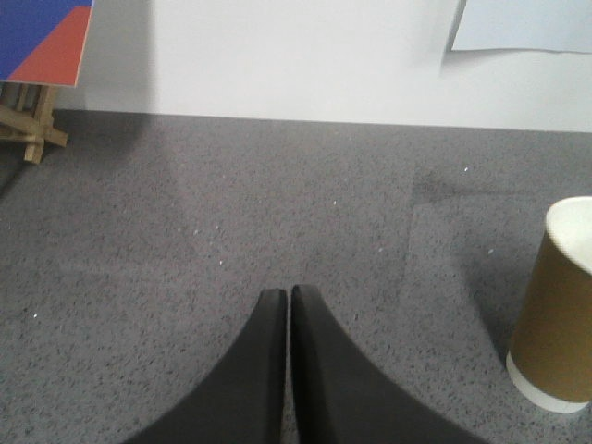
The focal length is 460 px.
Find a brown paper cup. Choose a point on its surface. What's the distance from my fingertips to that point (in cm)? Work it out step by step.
Where the fingertips would meet: at (286, 315), depth ≈ 12.0 cm
Brown paper cup: at (549, 355), depth ≈ 29.7 cm
Ahead = object depth − fingertip depth = 29.7 − 12.0 = 17.7 cm
Right of the fingertips ≈ 17.1 cm
Down from the fingertips ≈ 7.0 cm
Straight-line distance = √(ahead² + right² + down²) = √(17.7² + 17.1² + 7.0²) = 25.6 cm
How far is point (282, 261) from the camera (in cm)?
41.5
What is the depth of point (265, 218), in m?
0.468
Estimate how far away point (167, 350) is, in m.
0.339
